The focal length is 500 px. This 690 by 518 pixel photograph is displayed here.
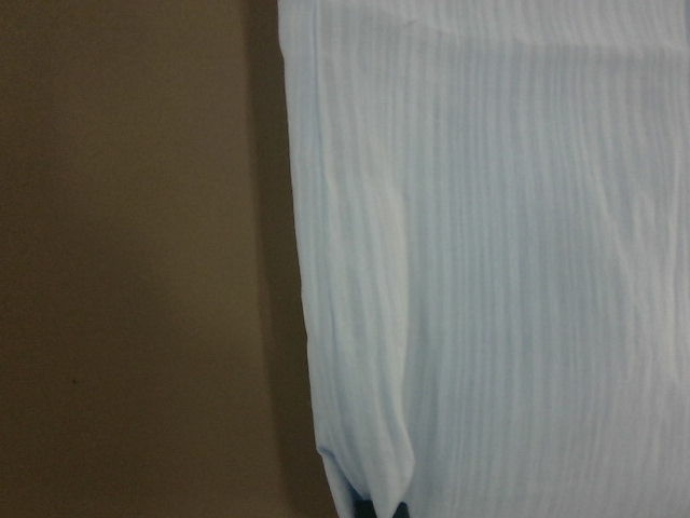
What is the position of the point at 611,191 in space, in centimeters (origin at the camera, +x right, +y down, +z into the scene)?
(9.7, -2.6, 18.3)

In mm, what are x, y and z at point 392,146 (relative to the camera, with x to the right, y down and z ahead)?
(16, -40, 174)

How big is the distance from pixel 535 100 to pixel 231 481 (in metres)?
0.169

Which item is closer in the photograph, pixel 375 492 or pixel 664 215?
pixel 375 492

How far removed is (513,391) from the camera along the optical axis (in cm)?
17.6

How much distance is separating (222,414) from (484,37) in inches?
6.27

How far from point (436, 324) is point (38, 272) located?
13.1 centimetres

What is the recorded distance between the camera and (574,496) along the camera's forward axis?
0.583 feet

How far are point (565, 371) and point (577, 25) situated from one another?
0.414 feet

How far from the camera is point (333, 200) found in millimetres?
168

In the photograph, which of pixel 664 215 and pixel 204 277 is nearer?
pixel 204 277

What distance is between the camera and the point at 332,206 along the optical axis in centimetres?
16.8

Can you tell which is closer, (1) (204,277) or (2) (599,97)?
(1) (204,277)

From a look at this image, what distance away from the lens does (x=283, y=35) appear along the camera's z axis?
16.9 cm

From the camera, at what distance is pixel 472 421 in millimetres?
174

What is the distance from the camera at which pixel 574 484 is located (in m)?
0.178

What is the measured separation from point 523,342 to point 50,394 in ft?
0.518

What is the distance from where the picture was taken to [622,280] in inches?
7.14

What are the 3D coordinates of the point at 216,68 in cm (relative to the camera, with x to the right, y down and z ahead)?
(-4.3, -6.5, 16.7)

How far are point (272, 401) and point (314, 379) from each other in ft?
0.052

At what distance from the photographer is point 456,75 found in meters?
0.178
